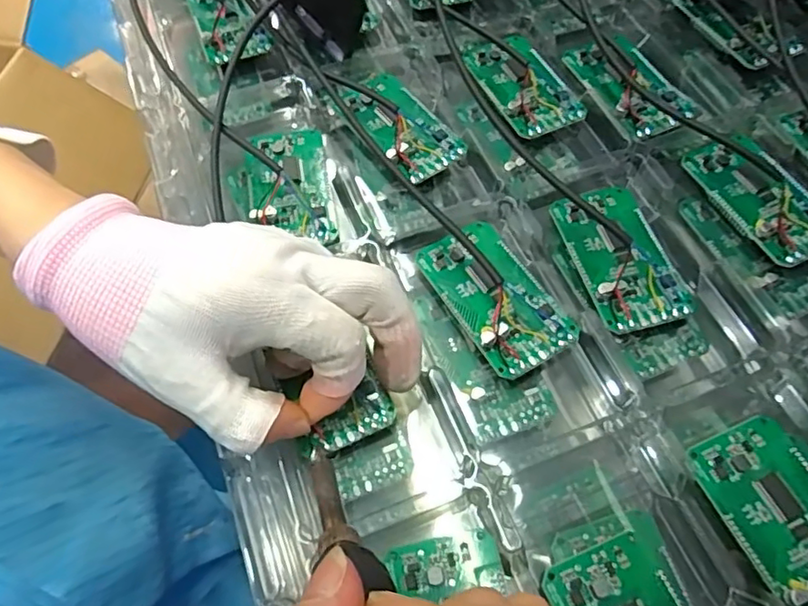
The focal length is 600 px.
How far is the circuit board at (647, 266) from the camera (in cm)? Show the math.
Edges: (588, 191), (659, 325)
Physical size: about 6.9 cm
Size in the image = sqrt((659 - 588)^2 + (325 - 191)^2) = 152 px
Depth = focal length * physical size / size in the image = 600 * 6.9 / 152 = 27.2 cm
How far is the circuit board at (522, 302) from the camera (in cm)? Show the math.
Edges: (444, 237), (541, 364)
Physical size: about 7.0 cm
Size in the image = sqrt((541 - 444)^2 + (364 - 237)^2) = 160 px
Depth = focal length * physical size / size in the image = 600 * 7.0 / 160 = 26.2 cm
